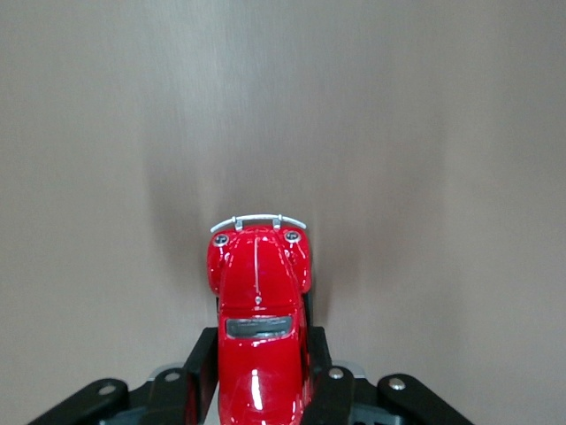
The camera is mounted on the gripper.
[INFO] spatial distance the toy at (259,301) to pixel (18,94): 144 millimeters
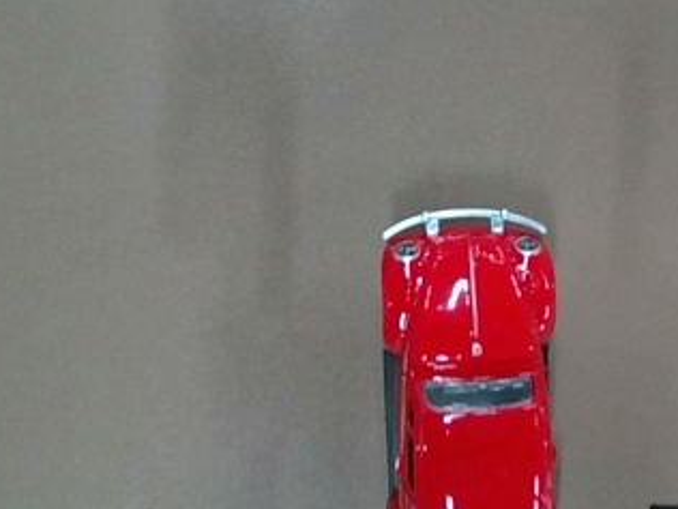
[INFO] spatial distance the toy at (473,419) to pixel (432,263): 39 millimeters
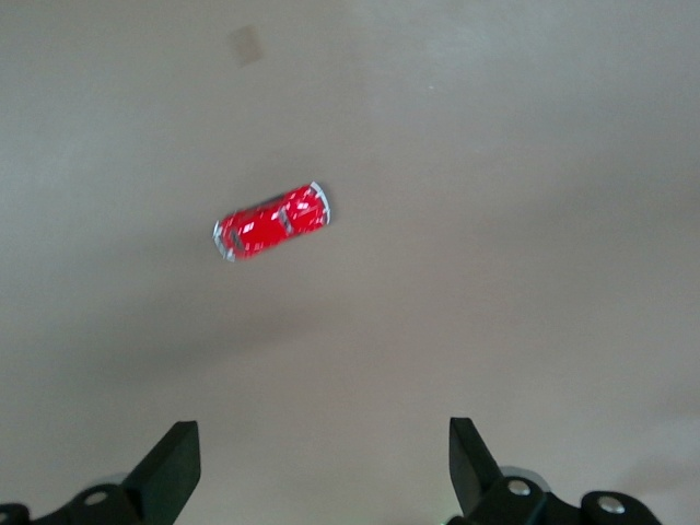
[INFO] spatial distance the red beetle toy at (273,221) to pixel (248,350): 159 millimeters
